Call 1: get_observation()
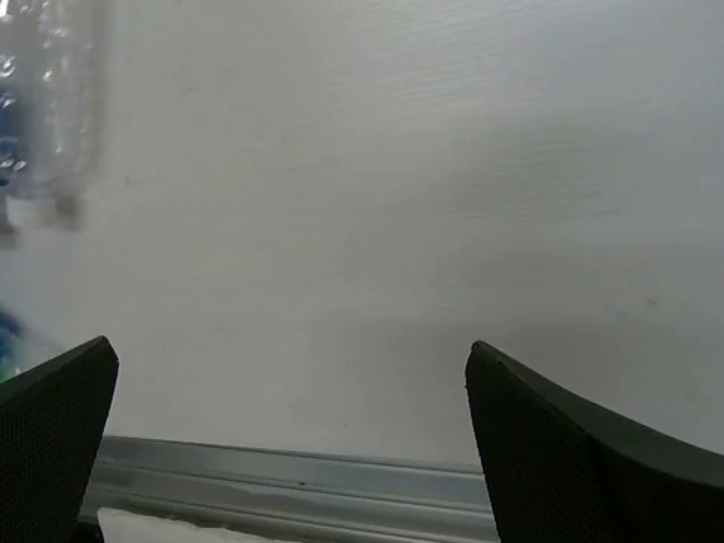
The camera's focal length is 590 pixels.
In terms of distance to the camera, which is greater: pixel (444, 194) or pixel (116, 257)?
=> My answer is pixel (116, 257).
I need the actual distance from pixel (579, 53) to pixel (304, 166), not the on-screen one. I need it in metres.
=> Roughly 0.159 m in a straight line.
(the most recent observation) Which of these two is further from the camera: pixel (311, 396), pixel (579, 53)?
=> That would be pixel (311, 396).
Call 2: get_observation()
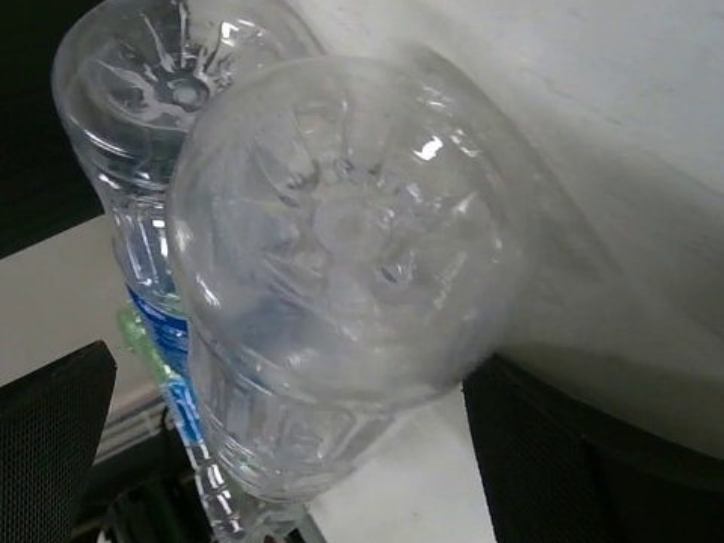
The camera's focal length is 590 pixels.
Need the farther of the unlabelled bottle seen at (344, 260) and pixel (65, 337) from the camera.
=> It's pixel (65, 337).
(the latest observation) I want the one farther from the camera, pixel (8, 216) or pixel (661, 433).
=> The more distant is pixel (8, 216).
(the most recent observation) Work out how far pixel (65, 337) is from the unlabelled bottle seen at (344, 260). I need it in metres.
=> Looks like 0.876 m.
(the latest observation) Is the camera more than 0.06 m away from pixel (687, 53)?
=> Yes.
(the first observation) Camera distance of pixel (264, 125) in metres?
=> Close to 0.356 m.
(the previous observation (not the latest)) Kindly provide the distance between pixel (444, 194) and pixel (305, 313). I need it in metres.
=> Approximately 0.118 m.
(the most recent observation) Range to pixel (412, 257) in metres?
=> It's 0.116 m away.
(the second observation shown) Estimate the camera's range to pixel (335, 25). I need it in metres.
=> Depth: 0.144 m.
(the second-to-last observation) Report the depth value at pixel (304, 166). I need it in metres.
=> Close to 0.356 m.
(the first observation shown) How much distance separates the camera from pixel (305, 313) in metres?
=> About 0.384 m from the camera.
